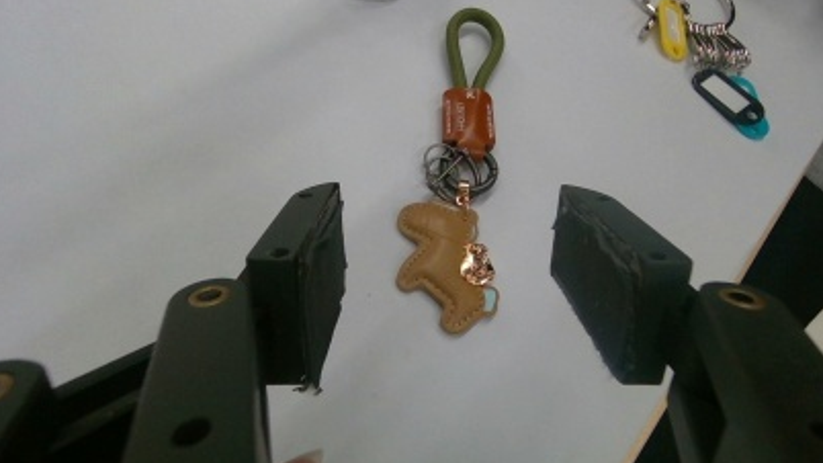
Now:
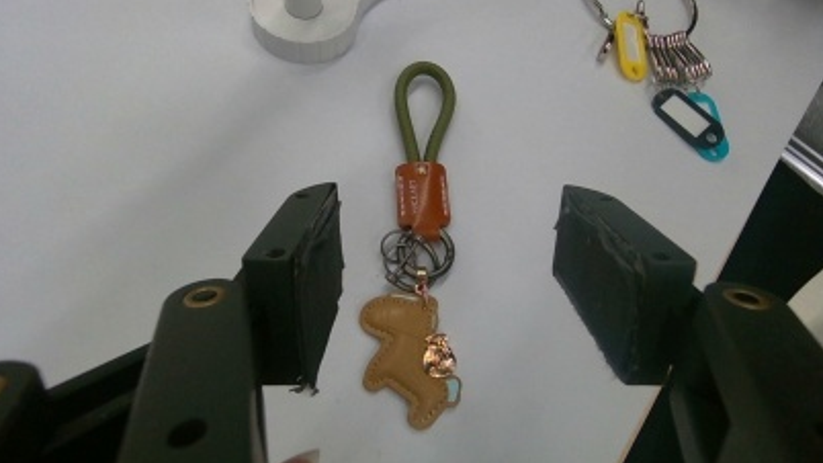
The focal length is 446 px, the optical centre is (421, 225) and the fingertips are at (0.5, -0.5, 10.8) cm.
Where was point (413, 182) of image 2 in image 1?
[461, 104]
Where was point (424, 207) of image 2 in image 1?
[471, 127]
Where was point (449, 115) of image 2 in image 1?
[498, 54]
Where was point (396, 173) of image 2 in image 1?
[443, 96]
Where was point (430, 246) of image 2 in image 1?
[474, 164]
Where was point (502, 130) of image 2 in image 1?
[547, 80]
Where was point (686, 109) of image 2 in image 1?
[726, 88]
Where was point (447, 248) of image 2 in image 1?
[490, 168]
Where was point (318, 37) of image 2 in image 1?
out of view
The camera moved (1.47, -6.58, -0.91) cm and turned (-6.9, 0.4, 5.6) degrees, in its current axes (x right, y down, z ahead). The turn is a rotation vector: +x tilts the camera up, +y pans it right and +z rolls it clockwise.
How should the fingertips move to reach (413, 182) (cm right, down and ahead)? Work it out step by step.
Match in image 1: (461, 104)
Lens distortion: small
With the camera's turn undone = (461, 104) rotated by (6.9, -0.4, -5.6) degrees = (444, 41)
Shift in y = 41 - 182 = -141 px
Pixels from centre = 41 - 225 = -184 px
Depth = (focal length * move down - pixels from centre * move ahead) / shift = (446 * (-6.58) - (-184) * (-0.91)) / (-141) = (-2934.68 - 167.44) / (-141) = -3102.12 / (-141) = 22.0 cm
Right of the camera = (x - centre x) * depth / focal length = (413 - 421) * 22.0 / 446 = -0.4 cm
Down from the camera = (y - centre y) * depth / focal length = (182 - 225) * 22.0 / 446 = -2.1 cm
From the fingertips = (right, down, depth) - fingertips = (-0.4, -2.1, 22.0) - (0.5, -0.5, 10.8) = (-0.9, -1.6, 11.2) cm
If I closed now, would that point be between the fingertips? no
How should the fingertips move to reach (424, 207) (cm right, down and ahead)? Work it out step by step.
Match in image 1: (471, 127)
Lens distortion: small
With the camera's turn undone = (471, 127) rotated by (6.9, -0.4, -5.6) degrees = (457, 65)
Shift in y = 65 - 207 = -142 px
Pixels from centre = 65 - 225 = -160 px
Depth = (focal length * move down - pixels from centre * move ahead) / shift = (446 * (-6.58) - (-160) * (-0.91)) / (-142) = (-2934.68 - 145.6) / (-142) = -3080.28 / (-142) = 21.7 cm
Right of the camera = (x - centre x) * depth / focal length = (424 - 421) * 21.7 / 446 = 0.1 cm
Down from the camera = (y - centre y) * depth / focal length = (207 - 225) * 21.7 / 446 = -0.9 cm
From the fingertips = (right, down, depth) - fingertips = (0.1, -0.9, 21.7) - (0.5, -0.5, 10.8) = (-0.4, -0.4, 10.9) cm
If I closed now, would that point be between the fingertips? no
